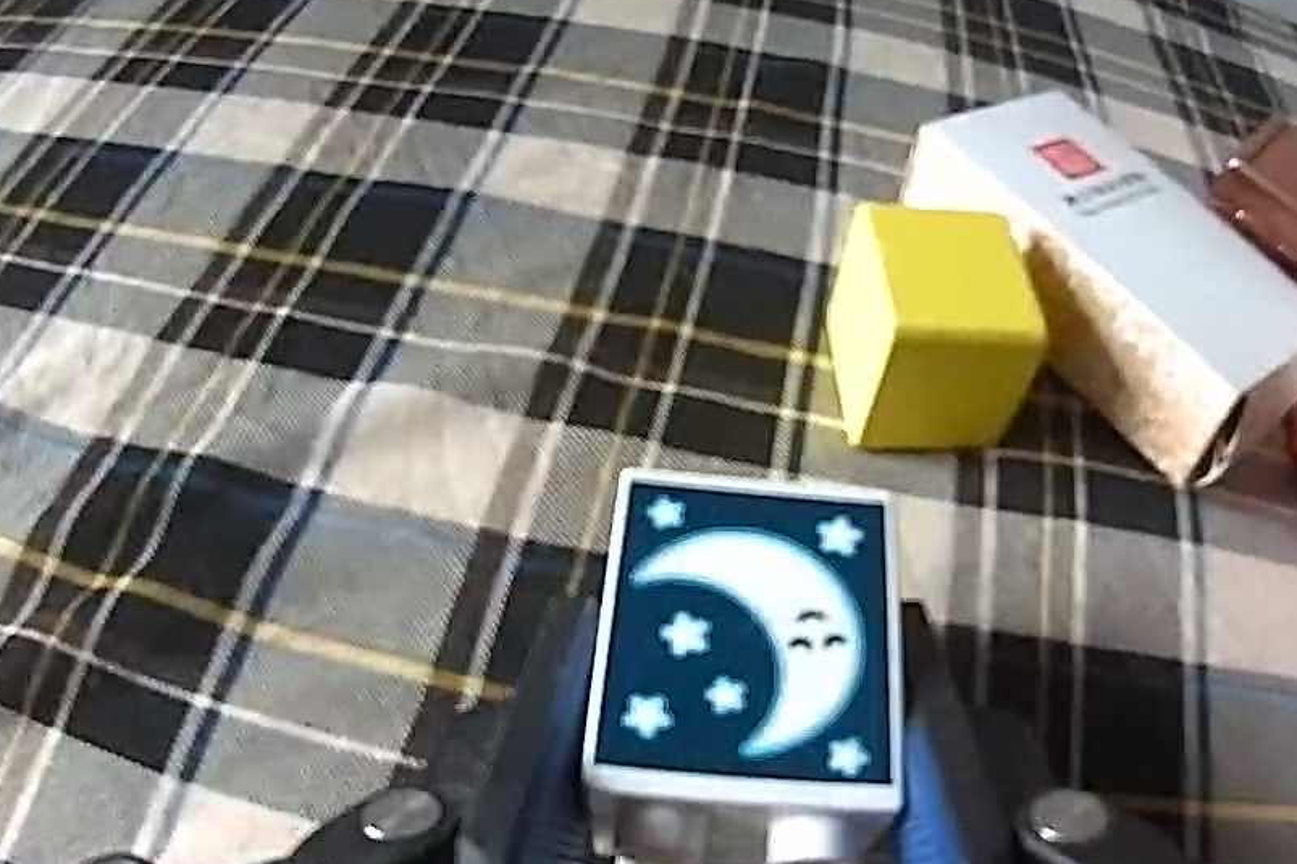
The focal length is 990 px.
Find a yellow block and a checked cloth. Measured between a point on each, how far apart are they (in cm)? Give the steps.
Yellow block: at (939, 339), depth ≈ 13.9 cm
Checked cloth: at (131, 383), depth ≈ 14.4 cm
Offset in the image plane ≈ 13.0 cm
Depth offset = 14.4 − 13.9 = 0.5 cm
Straight-line distance = √(offset in the image plane² + depth offset²) = √(13.0² + 0.5²) = 13.0 cm
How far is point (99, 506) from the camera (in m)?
0.13
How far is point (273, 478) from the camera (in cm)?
13.8
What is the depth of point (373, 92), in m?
0.20
